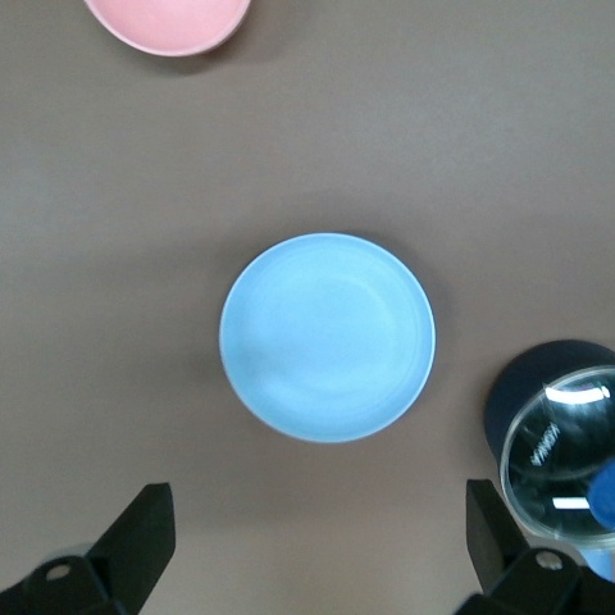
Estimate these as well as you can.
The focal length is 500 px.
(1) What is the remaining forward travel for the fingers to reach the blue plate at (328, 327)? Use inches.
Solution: 12.4
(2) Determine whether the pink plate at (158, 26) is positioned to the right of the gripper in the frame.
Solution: no
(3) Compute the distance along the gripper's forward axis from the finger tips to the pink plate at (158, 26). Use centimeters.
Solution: 28.5
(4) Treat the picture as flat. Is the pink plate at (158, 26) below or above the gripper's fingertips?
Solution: above
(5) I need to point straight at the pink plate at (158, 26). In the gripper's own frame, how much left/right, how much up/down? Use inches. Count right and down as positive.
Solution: (-5.9, -10.5)
